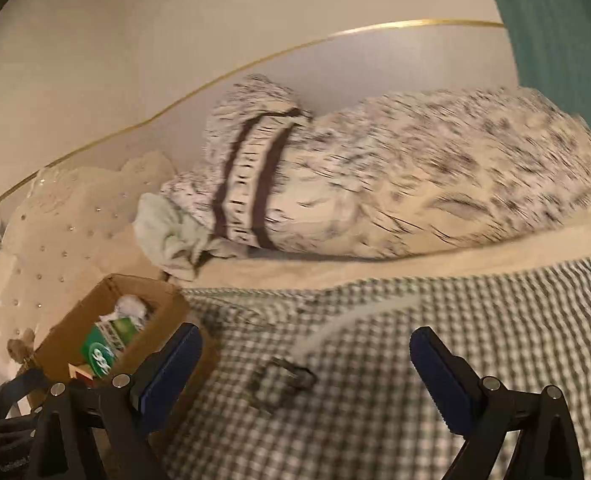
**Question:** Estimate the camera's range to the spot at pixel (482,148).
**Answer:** About 39.9 cm

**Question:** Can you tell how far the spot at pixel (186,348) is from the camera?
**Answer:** About 9.1 cm

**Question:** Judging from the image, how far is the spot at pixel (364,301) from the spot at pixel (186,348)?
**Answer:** About 32.8 cm

